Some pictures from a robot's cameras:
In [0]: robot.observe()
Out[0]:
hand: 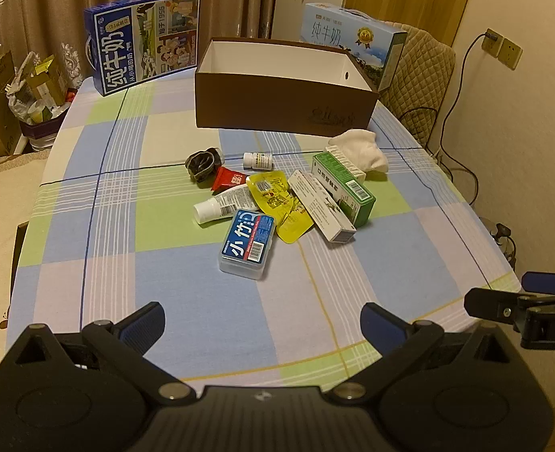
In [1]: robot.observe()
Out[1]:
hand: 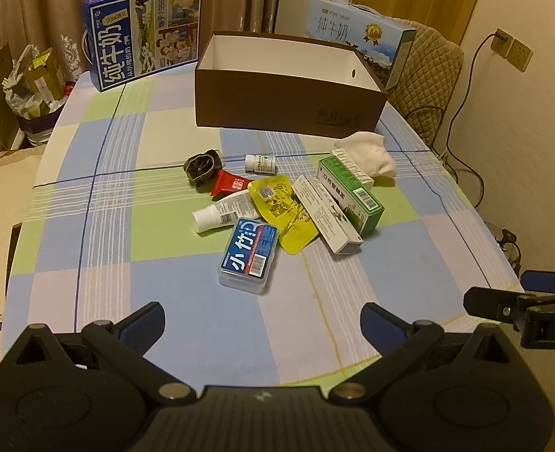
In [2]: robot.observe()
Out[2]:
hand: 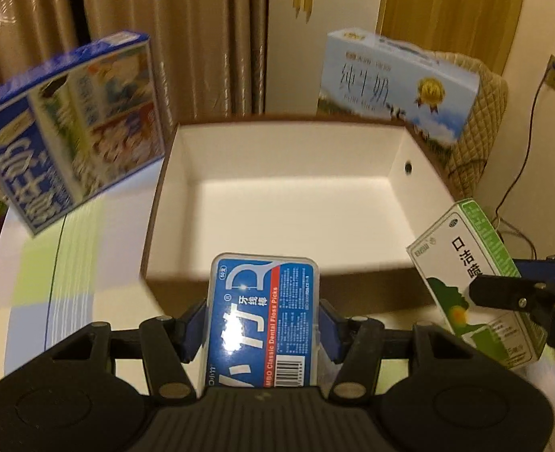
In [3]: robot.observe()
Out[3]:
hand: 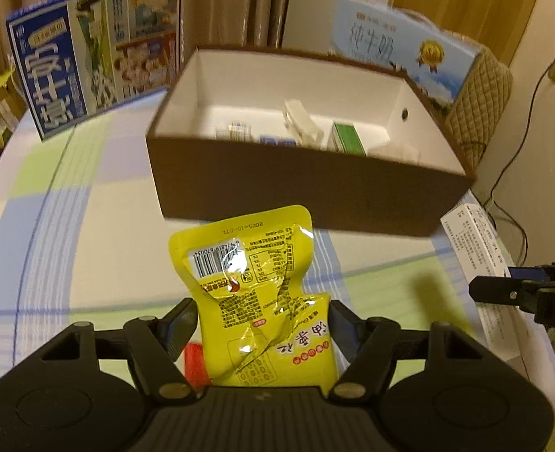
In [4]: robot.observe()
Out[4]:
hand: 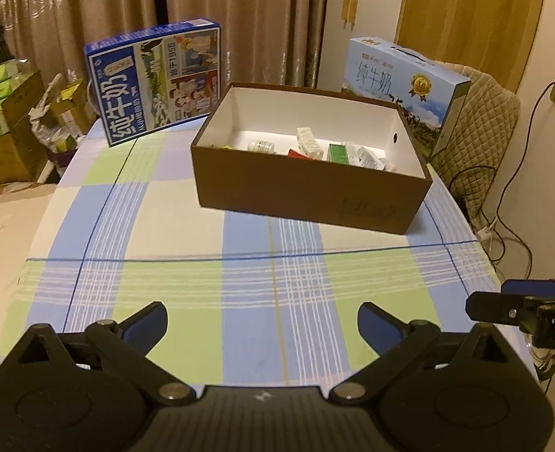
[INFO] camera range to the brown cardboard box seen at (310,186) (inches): 16
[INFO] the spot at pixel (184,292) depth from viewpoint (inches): 15
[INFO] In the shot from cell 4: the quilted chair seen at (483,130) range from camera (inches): 29
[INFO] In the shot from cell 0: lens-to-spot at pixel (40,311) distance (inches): 11
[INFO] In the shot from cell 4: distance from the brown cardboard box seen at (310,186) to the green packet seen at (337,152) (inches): 5
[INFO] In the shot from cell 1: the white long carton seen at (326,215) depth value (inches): 15
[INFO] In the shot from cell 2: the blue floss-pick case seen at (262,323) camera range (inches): 5
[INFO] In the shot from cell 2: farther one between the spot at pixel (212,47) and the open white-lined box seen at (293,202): spot at pixel (212,47)
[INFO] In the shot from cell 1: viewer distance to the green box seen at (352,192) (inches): 15
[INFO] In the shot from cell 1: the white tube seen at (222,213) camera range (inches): 15
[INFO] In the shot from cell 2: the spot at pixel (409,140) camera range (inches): 16
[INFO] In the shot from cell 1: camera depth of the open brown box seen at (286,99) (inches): 19
